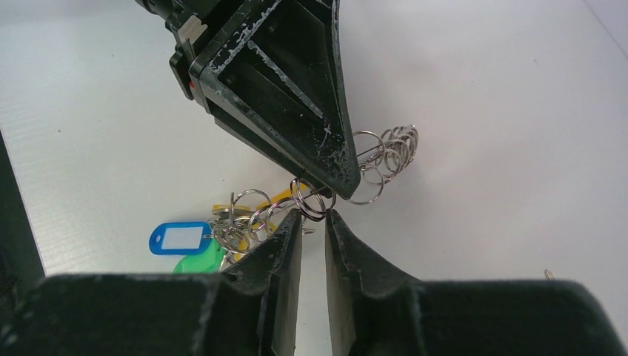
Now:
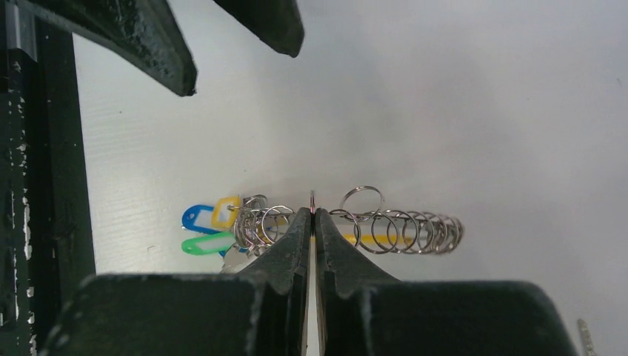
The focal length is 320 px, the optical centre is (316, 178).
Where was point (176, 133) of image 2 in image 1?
[135, 149]
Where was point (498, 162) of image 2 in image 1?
[459, 141]
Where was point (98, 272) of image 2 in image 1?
hidden
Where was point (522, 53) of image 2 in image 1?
[460, 41]
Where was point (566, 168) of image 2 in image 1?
[512, 140]
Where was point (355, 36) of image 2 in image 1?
hidden
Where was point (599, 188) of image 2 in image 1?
[539, 154]
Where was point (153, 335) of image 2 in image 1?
on the gripper
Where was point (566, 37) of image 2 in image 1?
[491, 25]
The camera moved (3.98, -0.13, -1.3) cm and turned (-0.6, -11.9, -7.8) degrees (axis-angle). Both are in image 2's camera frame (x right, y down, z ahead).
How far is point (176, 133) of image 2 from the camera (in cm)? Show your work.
Same point in image 1: (135, 149)
Lens distortion: small
With the camera's turn undone = (135, 149) rotated by (0.6, 11.9, 7.8) degrees = (219, 130)
Parallax in x = 219 − 176 = 43 px
Pixels from centre = 219 − 316 = -97 px
Depth = (focal length × move right − pixels from centre × move ahead) ÷ parallax = (320 × 3.98 − (-97) × (-1.3)) ÷ 43 = (1273.6 − 126.1) ÷ 43 = 1147.5 ÷ 43 = 26.7 cm
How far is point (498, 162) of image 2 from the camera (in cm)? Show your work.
Same point in image 1: (459, 141)
Lens distortion: small
With the camera's turn undone = (459, 141) rotated by (0.6, 11.9, 7.8) degrees = (553, 160)
Parallax in x = 553 − 498 = 55 px
Pixels from centre = 553 − 316 = 237 px
Depth = (focal length × move right − pixels from centre × move ahead) ÷ parallax = (320 × 3.98 − 237 × (-1.3)) ÷ 55 = (1273.6 − (-308.1)) ÷ 55 = 1581.7 ÷ 55 = 28.8 cm
